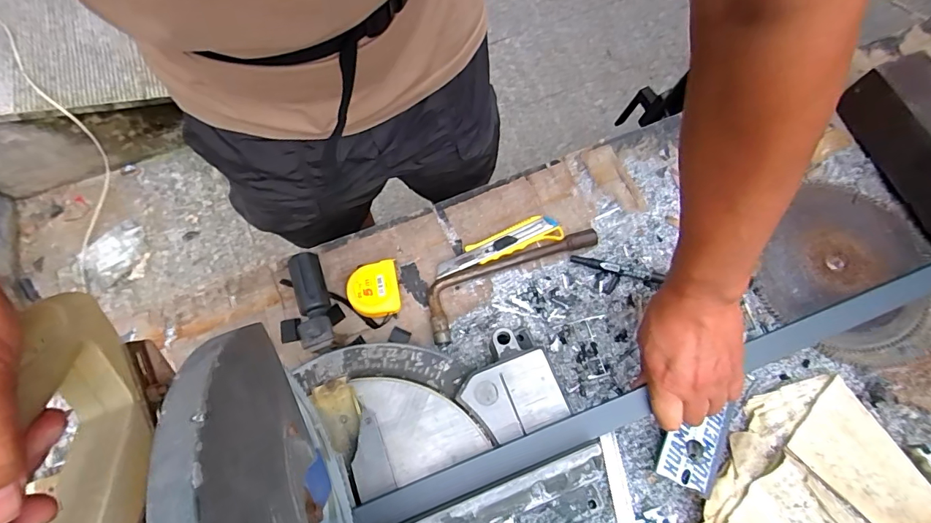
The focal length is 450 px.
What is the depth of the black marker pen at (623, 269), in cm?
61.4
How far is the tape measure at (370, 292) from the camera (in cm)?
59.3
